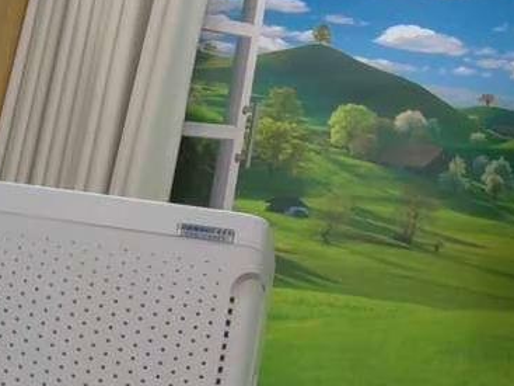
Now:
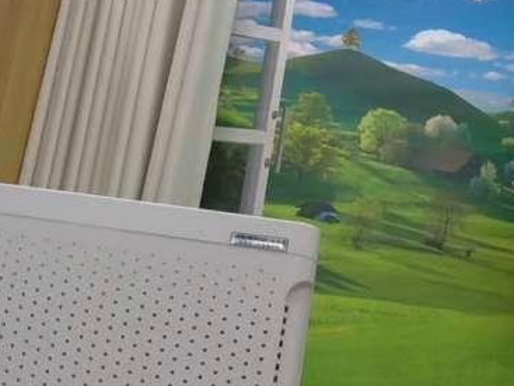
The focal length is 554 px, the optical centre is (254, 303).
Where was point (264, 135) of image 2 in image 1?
[234, 130]
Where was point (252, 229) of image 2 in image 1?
[199, 220]
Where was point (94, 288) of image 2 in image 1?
[42, 279]
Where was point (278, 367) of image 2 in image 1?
[222, 357]
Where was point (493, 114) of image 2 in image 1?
[463, 109]
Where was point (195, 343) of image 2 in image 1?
[141, 334]
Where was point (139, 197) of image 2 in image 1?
[106, 191]
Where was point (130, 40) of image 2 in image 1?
[99, 34]
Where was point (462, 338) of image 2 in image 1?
[430, 333]
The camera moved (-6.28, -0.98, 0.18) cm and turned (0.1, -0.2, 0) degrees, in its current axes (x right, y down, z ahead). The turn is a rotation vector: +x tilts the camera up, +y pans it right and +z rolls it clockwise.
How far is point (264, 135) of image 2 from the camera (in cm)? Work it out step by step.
Same point in image 1: (234, 130)
Lens distortion: small
With the camera's turn undone = (234, 130) rotated by (-0.1, 0.2, 0) degrees = (236, 131)
Parallax in x = 236 - 264 = -28 px
Pixels from centre = 236 - 254 = -18 px
Depth = (focal length * move right - pixels from centre * move ahead) / parallax = (554 * (-6.28) - (-18) * 0.18) / (-28) = (-3479.12 - (-3.24)) / (-28) = -3475.88 / (-28) = 124.1 cm
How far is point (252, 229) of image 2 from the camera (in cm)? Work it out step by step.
Same point in image 1: (199, 220)
Lens distortion: small
With the camera's turn undone = (199, 220) rotated by (-0.1, 0.2, 0) degrees = (201, 221)
Parallax in x = 201 - 252 = -51 px
Pixels from centre = 201 - 254 = -53 px
Depth = (focal length * move right - pixels from centre * move ahead) / parallax = (554 * (-6.28) - (-53) * 0.18) / (-51) = (-3479.12 - (-9.54)) / (-51) = -3469.58 / (-51) = 68.0 cm
